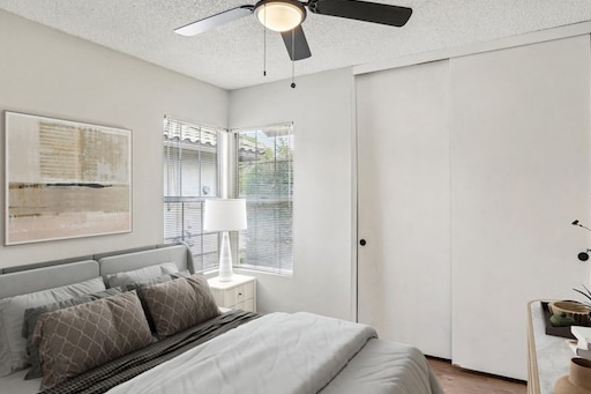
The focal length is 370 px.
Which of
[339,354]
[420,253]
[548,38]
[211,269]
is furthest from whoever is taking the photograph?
[211,269]

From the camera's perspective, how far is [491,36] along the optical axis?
269 centimetres

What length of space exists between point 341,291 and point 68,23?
119 inches

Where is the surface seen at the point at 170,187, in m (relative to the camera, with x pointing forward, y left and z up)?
(3.54, 1.18, 0.09)

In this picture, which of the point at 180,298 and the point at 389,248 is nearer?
the point at 180,298

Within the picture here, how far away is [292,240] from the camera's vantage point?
12.6ft

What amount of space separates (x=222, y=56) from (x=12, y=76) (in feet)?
4.73

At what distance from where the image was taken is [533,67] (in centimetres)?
262

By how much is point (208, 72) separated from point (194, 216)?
1440 millimetres

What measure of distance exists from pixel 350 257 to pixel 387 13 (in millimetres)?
2278

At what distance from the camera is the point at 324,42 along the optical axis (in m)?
2.82

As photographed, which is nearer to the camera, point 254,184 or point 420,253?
point 420,253

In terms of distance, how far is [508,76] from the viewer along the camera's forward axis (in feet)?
8.92

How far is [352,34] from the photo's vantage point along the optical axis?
105 inches

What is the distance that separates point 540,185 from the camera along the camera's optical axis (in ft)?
8.61

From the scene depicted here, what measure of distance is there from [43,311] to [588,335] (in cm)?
267

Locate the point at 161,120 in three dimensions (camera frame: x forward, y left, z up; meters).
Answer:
(3.38, 1.22, 0.70)

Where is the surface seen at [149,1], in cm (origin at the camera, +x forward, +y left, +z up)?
(219, 87, 117)

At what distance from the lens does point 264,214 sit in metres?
4.04

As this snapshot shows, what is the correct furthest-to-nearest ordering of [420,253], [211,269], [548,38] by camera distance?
1. [211,269]
2. [420,253]
3. [548,38]

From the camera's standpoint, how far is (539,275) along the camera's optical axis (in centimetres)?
264

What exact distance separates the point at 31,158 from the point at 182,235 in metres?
1.51

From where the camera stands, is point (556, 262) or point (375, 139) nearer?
point (556, 262)
